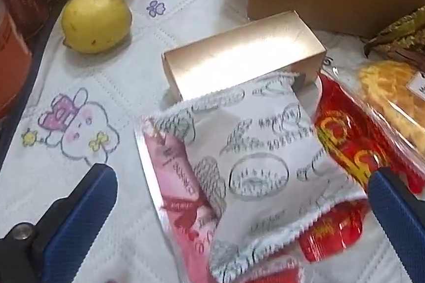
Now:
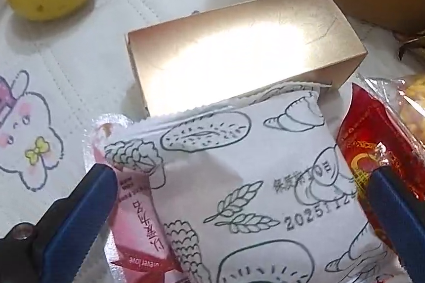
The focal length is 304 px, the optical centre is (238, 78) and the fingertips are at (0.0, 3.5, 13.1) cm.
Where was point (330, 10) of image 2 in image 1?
[298, 25]
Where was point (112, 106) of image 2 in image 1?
[153, 107]
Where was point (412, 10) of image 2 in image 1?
[372, 18]
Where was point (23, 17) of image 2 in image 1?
[77, 50]
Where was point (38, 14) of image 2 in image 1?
[91, 47]
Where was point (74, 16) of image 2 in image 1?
[117, 48]
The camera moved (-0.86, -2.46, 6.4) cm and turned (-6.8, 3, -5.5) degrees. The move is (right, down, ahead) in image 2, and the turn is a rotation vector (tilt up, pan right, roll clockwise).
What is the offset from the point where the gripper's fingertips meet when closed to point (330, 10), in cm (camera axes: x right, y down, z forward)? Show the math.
Same point in image 1: (298, 25)
Lens distortion: small
Without the rotation = (298, 25) rotated by (6.8, -3, 5.5) degrees = (290, -7)
Parallax in x = 290 - 330 = -40 px
Pixels from centre = 290 - 238 = 52 px
Depth = (focal length × move right - pixels from centre × move ahead) / parallax = (304 × (-0.86) - 52 × 6.4) / (-40) = (-261.44 - 332.8) / (-40) = -594.24 / (-40) = 14.9 cm
Right of the camera ≈ 4.7 cm
Down from the camera ≈ -3.5 cm
Offset = (right, down, depth) - fingertips = (4.7, -3.5, 14.9) - (0.0, 3.5, 13.1) = (4.7, -7.0, 1.8) cm
Is that point where the fingertips would close? no
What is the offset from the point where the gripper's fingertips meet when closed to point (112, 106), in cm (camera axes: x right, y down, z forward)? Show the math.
Same point in image 1: (153, 107)
Lens distortion: small
Without the rotation = (153, 107) rotated by (6.8, -3, 5.5) degrees = (135, 62)
Parallax in y = 62 - 106 = -44 px
Pixels from centre = 62 - 78 = -16 px
Depth = (focal length × move down - pixels from centre × move ahead) / parallax = (304 × (-2.46) - (-16) × 6.4) / (-44) = (-747.84 - (-102.4)) / (-44) = -645.44 / (-44) = 14.7 cm
Right of the camera ≈ -6.5 cm
Down from the camera ≈ 1.5 cm
Offset = (right, down, depth) - fingertips = (-6.5, 1.5, 14.7) - (0.0, 3.5, 13.1) = (-6.5, -2.0, 1.6) cm
Is that point where the fingertips would close? no
